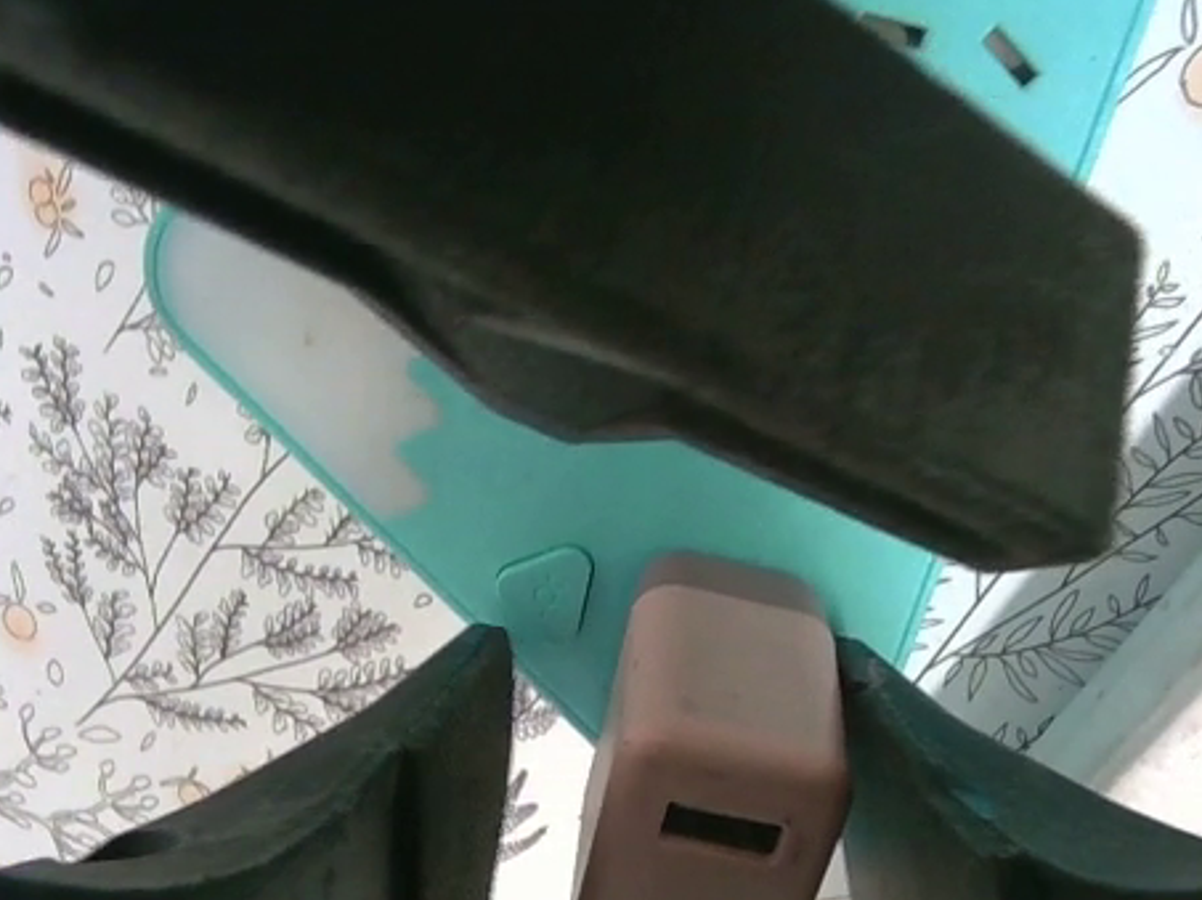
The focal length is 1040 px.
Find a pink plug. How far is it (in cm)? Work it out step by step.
Position in the image: (715, 800)
Opposite edges: (596, 764), (840, 825)
Apparent size = √((840 − 596)² + (825 − 764)²) = 252 px
Actual size ≈ 2.7 cm
Distance from the camera = focal length × actual size / apparent size = 1040 × 2.7 / 252 = 11.1 cm
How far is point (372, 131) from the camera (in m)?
0.039
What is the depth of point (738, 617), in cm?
13.1
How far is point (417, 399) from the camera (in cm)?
14.2
